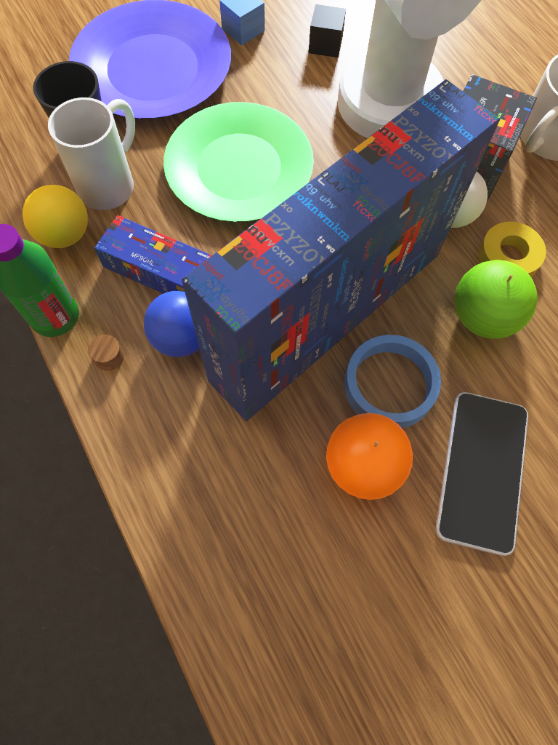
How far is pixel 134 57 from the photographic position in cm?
79.5

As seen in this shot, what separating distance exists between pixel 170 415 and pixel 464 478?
295 millimetres

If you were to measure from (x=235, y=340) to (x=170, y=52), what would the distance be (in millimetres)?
547

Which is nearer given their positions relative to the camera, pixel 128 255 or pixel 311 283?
pixel 311 283

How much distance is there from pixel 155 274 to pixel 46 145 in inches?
10.18

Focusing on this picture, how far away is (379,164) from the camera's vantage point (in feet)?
1.580

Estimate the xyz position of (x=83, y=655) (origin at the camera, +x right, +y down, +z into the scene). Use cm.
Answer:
(-36.4, 52.6, 113.6)

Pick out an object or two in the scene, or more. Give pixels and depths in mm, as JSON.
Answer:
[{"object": "plate", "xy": [237, 161], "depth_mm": 733}]

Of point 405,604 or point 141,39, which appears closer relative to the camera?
point 405,604

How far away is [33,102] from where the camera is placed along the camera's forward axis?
2.523 feet

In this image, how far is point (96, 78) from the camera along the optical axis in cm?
66.6

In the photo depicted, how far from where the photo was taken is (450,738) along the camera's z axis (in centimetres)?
51.3

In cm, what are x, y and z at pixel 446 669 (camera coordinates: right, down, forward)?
(14.6, 25.9, 53.2)

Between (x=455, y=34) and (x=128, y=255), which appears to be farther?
(x=455, y=34)

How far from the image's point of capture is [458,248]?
0.695 metres

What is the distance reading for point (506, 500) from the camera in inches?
22.83

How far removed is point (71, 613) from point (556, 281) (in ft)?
3.349

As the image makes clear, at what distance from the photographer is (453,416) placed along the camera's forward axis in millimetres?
615
